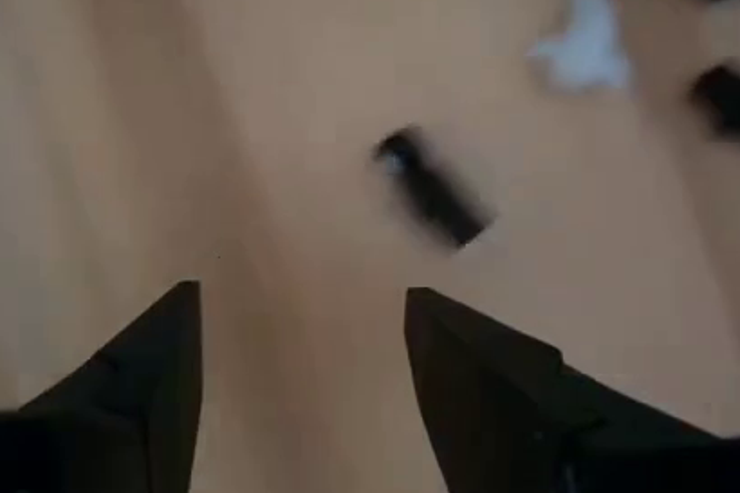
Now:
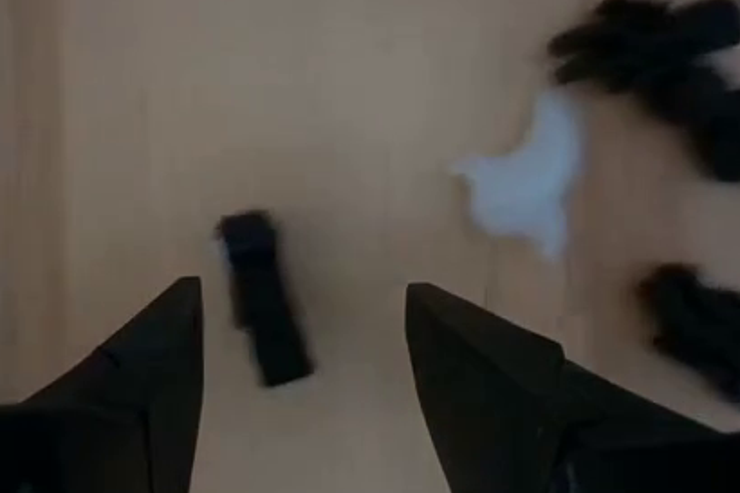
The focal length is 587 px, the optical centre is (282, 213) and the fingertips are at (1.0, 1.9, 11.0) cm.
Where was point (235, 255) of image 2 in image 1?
[405, 160]
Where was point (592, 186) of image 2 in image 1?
[632, 33]
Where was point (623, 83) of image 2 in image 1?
out of view
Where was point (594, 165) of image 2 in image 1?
[627, 18]
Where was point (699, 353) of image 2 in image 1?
out of view
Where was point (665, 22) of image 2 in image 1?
out of view
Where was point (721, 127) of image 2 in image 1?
out of view
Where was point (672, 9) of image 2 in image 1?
out of view
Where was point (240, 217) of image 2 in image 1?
[392, 137]
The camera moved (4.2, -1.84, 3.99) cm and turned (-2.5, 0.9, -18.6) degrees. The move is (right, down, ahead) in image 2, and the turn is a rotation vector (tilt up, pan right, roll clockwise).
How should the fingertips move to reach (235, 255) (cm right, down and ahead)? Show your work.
Same point in image 1: (405, 160)
Lens distortion: small
Corrected for the turn = (405, 160) rotated by (2.5, -0.9, 18.6) degrees = (411, 175)
Parallax in x = 411 - 235 = 176 px
Pixels from centre = 411 - 282 = 129 px
Depth = (focal length * move right - pixels from centre * move ahead) / parallax = (587 * 4.2 - 129 * 3.99) / 176 = (2465.4 - 514.71) / 176 = 1950.69 / 176 = 11.1 cm
Right of the camera = (x - centre x) * depth / focal length = (235 - 282) * 11.1 / 587 = -0.9 cm
Down from the camera = (y - centre y) * depth / focal length = (255 - 213) * 11.1 / 587 = 0.8 cm
From the fingertips = (right, down, depth) - fingertips = (-0.9, 0.8, 11.1) - (1.0, 1.9, 11.0) = (-1.9, -1.1, 0.1) cm
Would the fingertips close on that exact spot? maybe
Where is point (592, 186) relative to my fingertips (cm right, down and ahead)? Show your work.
Same point in image 1: (632, 33)
Lens distortion: small
Corrected for the turn = (632, 33) rotated by (2.5, -0.9, 18.6) degrees = (666, 127)
Parallax in x = 666 - 592 = 74 px
Pixels from centre = 666 - 282 = 384 px
Depth = (focal length * move right - pixels from centre * move ahead) / parallax = (587 * 4.2 - 384 * 3.99) / 74 = (2465.4 - 1532.16) / 74 = 933.24 / 74 = 12.6 cm
Right of the camera = (x - centre x) * depth / focal length = (592 - 282) * 12.6 / 587 = 6.7 cm
Down from the camera = (y - centre y) * depth / focal length = (186 - 213) * 12.6 / 587 = -0.6 cm
From the fingertips = (right, down, depth) - fingertips = (6.7, -0.6, 12.6) - (1.0, 1.9, 11.0) = (5.7, -2.5, 1.6) cm
Would the fingertips close on that exact spot? no
